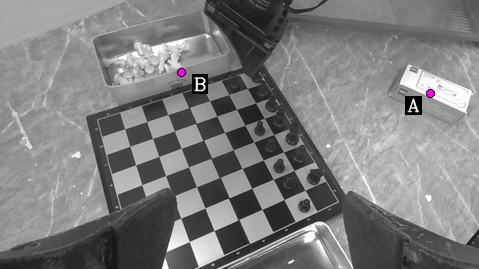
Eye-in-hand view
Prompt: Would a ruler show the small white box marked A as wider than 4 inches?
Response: No

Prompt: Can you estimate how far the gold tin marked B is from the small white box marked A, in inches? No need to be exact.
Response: 15

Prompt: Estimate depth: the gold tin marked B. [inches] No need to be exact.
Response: 17

